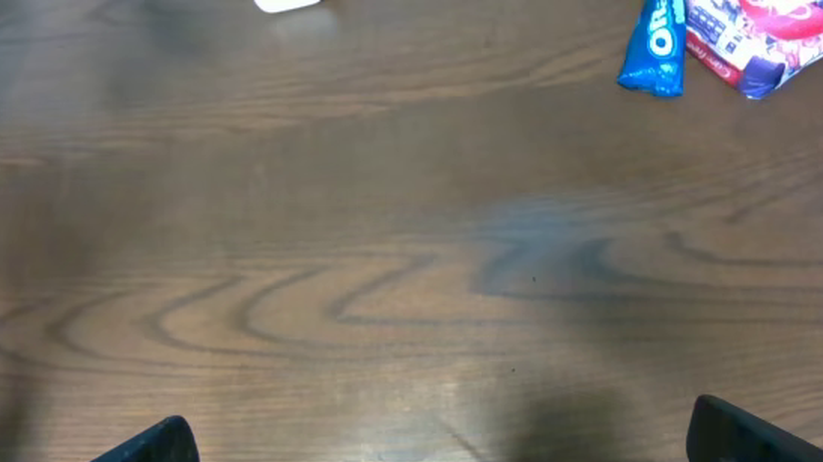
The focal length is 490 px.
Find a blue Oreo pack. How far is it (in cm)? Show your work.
Pixel: (652, 72)
Endpoints: (629, 46), (683, 49)
Apparent size = √((683 − 629)² + (49 − 46)²) = 54 px
True size ≈ 4.9 cm
Distance = focal length × true size ÷ apparent size = 490 × 4.9 ÷ 54 = 44.5 cm
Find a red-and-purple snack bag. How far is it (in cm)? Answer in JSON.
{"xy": [756, 38], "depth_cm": 42.1}
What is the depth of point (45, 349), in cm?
49.8
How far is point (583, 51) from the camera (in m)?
0.51
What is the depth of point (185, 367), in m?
0.46
